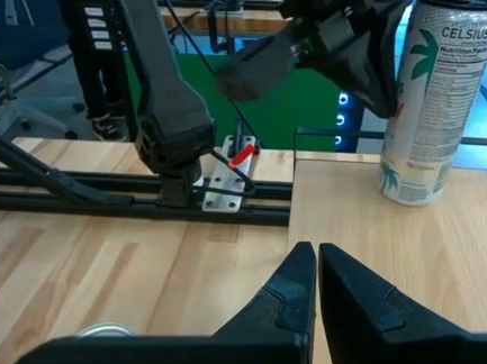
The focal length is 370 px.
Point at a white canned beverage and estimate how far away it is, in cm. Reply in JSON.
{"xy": [453, 27], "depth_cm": 21.8}
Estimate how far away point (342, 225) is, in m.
0.29
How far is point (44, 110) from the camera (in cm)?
239.1
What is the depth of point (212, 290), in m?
0.42
